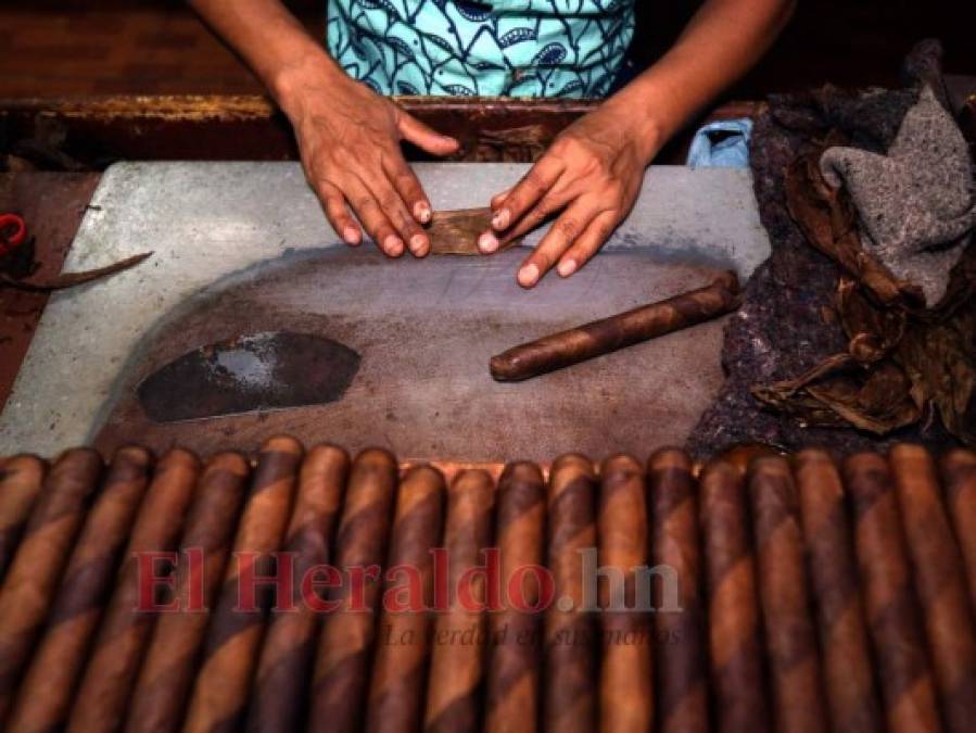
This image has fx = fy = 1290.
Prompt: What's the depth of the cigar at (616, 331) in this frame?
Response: 84.4 centimeters.

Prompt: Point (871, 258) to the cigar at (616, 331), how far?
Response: 18.0 centimeters.

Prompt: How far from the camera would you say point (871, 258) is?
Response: 86.1 centimeters.

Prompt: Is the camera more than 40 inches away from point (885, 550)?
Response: No.

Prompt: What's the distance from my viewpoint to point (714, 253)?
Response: 90.9 centimeters.

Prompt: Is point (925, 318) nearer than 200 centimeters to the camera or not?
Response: Yes.

